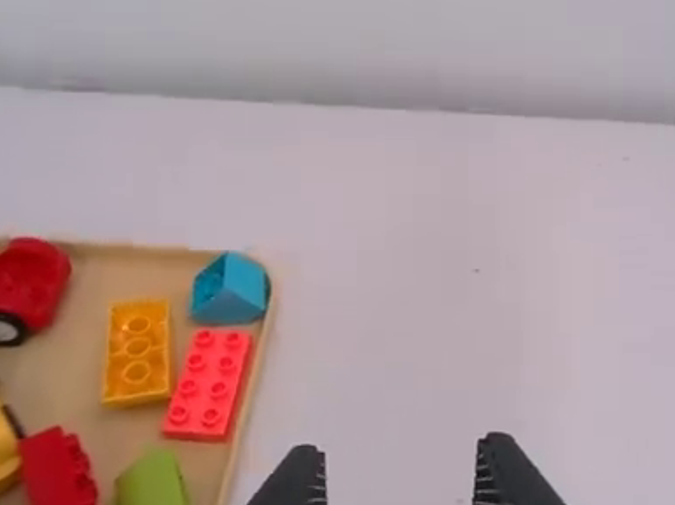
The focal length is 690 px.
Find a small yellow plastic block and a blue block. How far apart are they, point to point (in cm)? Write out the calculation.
Small yellow plastic block: at (137, 357), depth ≈ 35.2 cm
Blue block: at (231, 287), depth ≈ 38.0 cm
Difference across the image ≈ 5.4 cm
Depth difference = 38.0 − 35.2 = 2.8 cm
Distance = √(difference across the image² + depth difference²) = √(5.4² + 2.8²) = 6.1 cm
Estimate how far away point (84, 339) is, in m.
0.384
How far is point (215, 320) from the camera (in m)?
0.391
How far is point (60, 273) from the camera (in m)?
0.398
